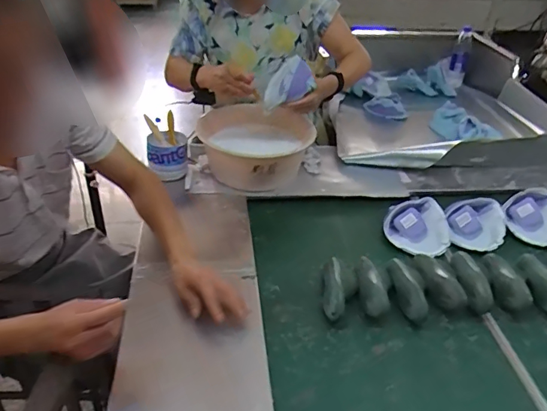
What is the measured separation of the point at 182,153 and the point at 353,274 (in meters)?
0.538

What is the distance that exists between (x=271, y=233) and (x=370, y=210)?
0.867 feet

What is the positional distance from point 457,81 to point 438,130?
41.9cm

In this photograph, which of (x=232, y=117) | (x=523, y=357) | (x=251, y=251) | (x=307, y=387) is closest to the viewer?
(x=307, y=387)

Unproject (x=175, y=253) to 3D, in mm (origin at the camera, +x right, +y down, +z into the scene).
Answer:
(-192, 93, 930)

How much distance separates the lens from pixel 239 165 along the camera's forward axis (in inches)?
46.98

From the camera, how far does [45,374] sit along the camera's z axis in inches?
27.61

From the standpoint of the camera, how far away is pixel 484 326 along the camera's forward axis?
911 millimetres

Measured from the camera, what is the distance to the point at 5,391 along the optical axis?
3.212 ft

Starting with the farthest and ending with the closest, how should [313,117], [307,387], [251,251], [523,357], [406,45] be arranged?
1. [406,45]
2. [313,117]
3. [251,251]
4. [523,357]
5. [307,387]

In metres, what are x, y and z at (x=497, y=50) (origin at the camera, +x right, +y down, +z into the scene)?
(0.864, -0.597, 1.831)

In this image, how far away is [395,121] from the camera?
1555 mm

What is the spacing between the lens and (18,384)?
0.977 metres

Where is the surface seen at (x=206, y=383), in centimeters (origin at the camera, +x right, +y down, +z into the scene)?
(-11.0, 29.4, 78.3)

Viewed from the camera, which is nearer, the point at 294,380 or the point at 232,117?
the point at 294,380

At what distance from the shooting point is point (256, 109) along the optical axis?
126.3cm

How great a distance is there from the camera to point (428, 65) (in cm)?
186.0

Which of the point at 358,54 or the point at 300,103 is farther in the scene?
the point at 358,54

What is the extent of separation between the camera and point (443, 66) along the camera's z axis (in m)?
1.795

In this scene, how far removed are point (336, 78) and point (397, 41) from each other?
2.125 feet

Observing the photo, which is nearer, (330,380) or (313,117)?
(330,380)

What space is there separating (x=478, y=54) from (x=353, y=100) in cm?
60.0

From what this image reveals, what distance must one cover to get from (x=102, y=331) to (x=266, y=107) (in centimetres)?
73.8
